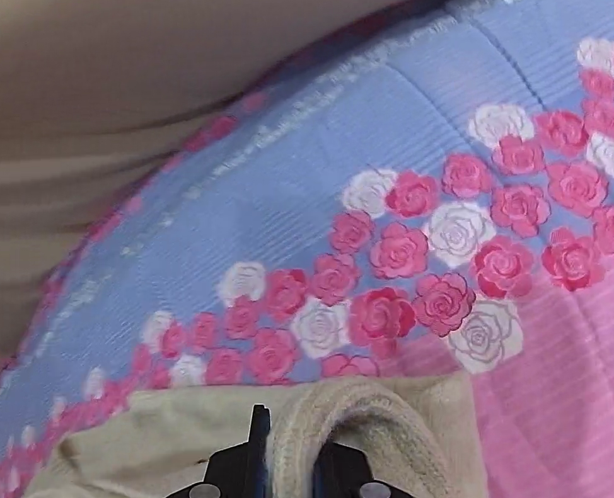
<question>Distance of point column 141, row 391 from the lens, in centimetres?</question>
<answer>26.1 centimetres</answer>
<question>is point column 399, row 1 further away than 10 centimetres from cam
Yes or no?</question>
<answer>yes</answer>
<question>Can you tell how far point column 333, row 114 is from the camera, in centimetres?</question>
<answer>29.3 centimetres</answer>
<question>How much distance separates the camera from point column 468, row 112, in centimetres?</question>
<answer>22.1 centimetres</answer>
<question>Judging from the image, how far is point column 399, row 1 from point column 471, row 471, in centimetres?</question>
<answer>35.7 centimetres</answer>
<question>Not the pixel distance, the real one: how far is point column 333, row 114 from point column 65, row 358, in centimetres?</question>
<answer>38.7 centimetres</answer>
<question>Seen from the camera, which is farther off, point column 65, row 358 or point column 613, row 296?</question>
<answer>point column 65, row 358</answer>
<question>Quick one: depth of point column 471, row 471, in centimetres?</question>
<answer>12.5 centimetres</answer>
